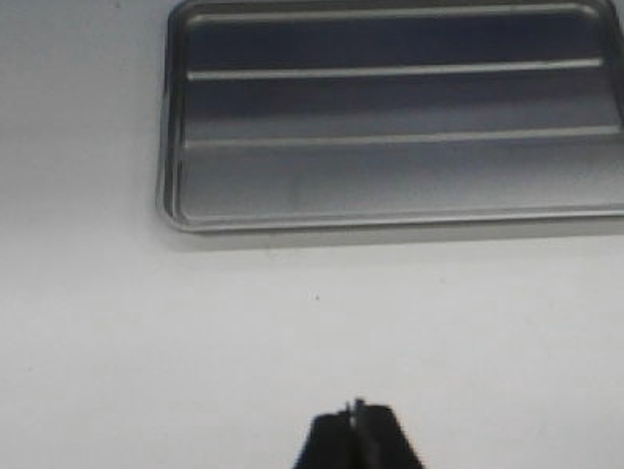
The range from the camera to the spot at (75, 282) is 348 mm.
The actual distance between the spot at (148, 330) and the spot at (586, 339) is close to 187 mm.
The spot at (544, 162) and the spot at (298, 157) sit about 118 mm from each other.
When the spot at (371, 124) and the spot at (586, 339) are compared by camera distance, the farther is the spot at (371, 124).
From where the picture was taken, the spot at (298, 157) is about 376 mm away.
The distance between the lens and the spot at (544, 162) is 373 mm.
The direct distance between the spot at (75, 282) and the spot at (371, 124) works out to 158 mm.
The spot at (537, 393) sits 317 mm from the camera.
